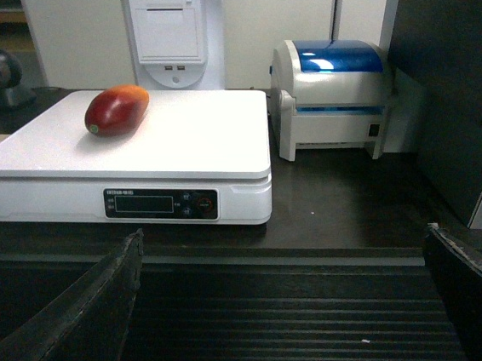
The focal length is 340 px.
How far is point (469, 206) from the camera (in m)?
0.42
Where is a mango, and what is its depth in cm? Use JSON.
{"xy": [117, 109], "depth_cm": 42.3}
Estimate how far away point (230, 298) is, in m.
0.44
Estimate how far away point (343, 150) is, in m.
0.60
